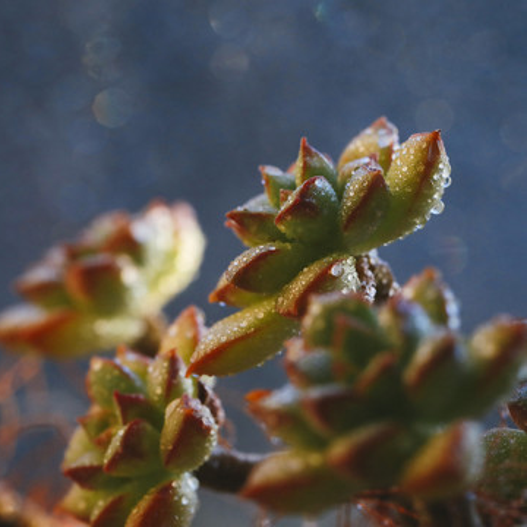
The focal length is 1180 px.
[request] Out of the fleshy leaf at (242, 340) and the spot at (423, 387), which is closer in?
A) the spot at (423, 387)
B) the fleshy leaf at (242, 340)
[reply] A
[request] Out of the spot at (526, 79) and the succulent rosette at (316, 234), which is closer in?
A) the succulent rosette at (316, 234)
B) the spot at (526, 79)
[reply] A
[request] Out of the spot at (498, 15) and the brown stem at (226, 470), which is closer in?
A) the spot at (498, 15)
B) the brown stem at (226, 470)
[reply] B
